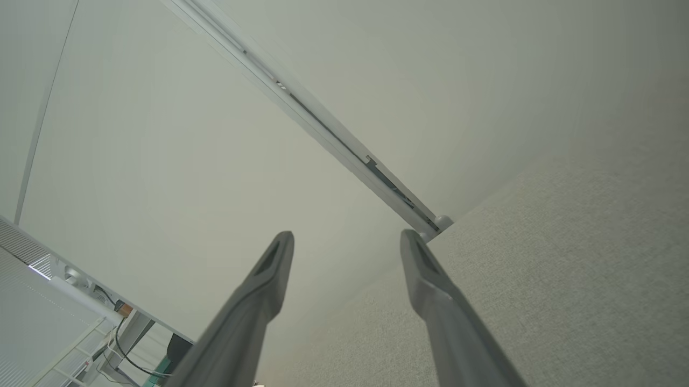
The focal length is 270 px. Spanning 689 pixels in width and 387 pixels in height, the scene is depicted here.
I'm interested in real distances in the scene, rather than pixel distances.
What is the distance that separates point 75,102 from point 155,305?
729mm

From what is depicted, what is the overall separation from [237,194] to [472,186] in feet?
2.12

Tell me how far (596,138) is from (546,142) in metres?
0.35

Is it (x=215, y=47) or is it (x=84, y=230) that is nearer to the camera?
(x=215, y=47)

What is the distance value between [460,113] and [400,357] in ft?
1.78

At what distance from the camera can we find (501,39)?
1.764 feet

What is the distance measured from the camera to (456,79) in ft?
1.91

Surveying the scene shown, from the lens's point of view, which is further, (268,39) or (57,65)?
(57,65)

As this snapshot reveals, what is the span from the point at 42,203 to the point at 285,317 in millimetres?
922

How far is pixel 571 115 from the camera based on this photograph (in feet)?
1.91

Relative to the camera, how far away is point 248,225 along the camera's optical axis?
0.81 meters

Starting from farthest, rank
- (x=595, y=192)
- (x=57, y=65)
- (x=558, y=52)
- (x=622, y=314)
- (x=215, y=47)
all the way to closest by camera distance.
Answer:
(x=57, y=65) → (x=215, y=47) → (x=558, y=52) → (x=595, y=192) → (x=622, y=314)

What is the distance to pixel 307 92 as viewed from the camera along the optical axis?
633 millimetres

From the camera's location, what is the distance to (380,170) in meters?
0.70

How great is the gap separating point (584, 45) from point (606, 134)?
38.0cm

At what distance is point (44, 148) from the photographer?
2.535 ft

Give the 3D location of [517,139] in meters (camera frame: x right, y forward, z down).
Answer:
(0.411, 0.622, -0.179)

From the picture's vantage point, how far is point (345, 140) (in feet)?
2.21

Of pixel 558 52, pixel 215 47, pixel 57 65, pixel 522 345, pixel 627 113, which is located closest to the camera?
pixel 522 345

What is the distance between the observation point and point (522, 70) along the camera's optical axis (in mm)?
557

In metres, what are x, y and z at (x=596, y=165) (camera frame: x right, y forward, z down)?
(0.278, 0.283, -0.054)

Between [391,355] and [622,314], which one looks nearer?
[622,314]

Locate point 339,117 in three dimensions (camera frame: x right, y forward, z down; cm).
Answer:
(-0.9, 65.2, -23.8)
